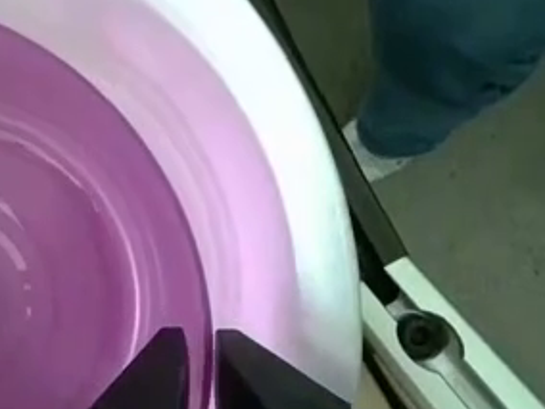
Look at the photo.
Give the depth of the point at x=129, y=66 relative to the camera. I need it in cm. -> 11.0 centimeters
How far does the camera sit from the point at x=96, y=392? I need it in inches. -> 5.2 inches
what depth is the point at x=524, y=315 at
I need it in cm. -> 106.9 centimeters
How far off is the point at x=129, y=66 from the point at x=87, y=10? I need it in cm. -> 1.2 centimeters
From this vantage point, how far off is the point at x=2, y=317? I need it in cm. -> 13.0 centimeters
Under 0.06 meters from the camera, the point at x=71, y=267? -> No
